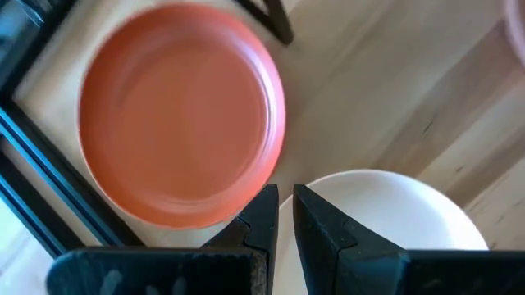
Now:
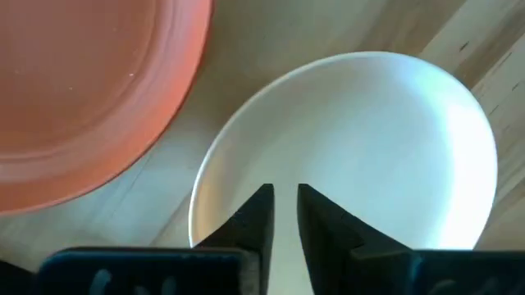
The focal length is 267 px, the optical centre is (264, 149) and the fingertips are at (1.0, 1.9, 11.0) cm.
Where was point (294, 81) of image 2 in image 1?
[324, 183]
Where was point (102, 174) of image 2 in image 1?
[220, 217]
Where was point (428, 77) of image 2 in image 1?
[420, 189]
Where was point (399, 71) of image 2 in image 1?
[398, 184]
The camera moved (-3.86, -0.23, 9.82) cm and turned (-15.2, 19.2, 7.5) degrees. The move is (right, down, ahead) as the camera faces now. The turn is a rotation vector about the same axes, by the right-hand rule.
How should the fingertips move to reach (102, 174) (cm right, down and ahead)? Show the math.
In image 1: (220, 217)
Lens distortion: small
Without the rotation = (220, 217) rotated by (15.2, -19.2, -7.5) degrees = (128, 160)
Disparity in x = 128 − 102 = 26 px
Pixels from centre = 128 − 264 = -136 px
Depth = (focal length × move right − pixels from centre × move ahead) / disparity = (267 × (-3.86) − (-136) × 9.82) / 26 = (-1030.62 − (-1335.52)) / 26 = 304.9 / 26 = 11.7 cm
Right of the camera = (x − centre x) × depth / focal length = (102 − 264) × 11.7 / 267 = -7.1 cm
Down from the camera = (y − centre y) × depth / focal length = (174 − 149) × 11.7 / 267 = 1.1 cm
From the fingertips = (right, down, depth) − fingertips = (-7.1, 1.1, 11.7) − (1.0, 1.9, 11.0) = (-8.1, -0.8, 0.7) cm
Is that point where the fingertips would close? no
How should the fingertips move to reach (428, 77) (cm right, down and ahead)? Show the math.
In image 1: (420, 189)
Lens distortion: small
Without the rotation = (420, 189) rotated by (15.2, -19.2, -7.5) degrees = (316, 104)
Disparity in x = 316 − 428 = -112 px
Pixels from centre = 316 − 264 = 52 px
Depth = (focal length × move right − pixels from centre × move ahead) / disparity = (267 × (-3.86) − 52 × 9.82) / (-112) = (-1030.62 − 510.64) / (-112) = -1541.26 / (-112) = 13.8 cm
Right of the camera = (x − centre x) × depth / focal length = (428 − 264) × 13.8 / 267 = 8.5 cm
Down from the camera = (y − centre y) × depth / focal length = (77 − 149) × 13.8 / 267 = -3.7 cm
From the fingertips = (right, down, depth) − fingertips = (8.5, -3.7, 13.8) − (1.0, 1.9, 11.0) = (7.5, -5.6, 2.8) cm
Is that point where the fingertips would close? no
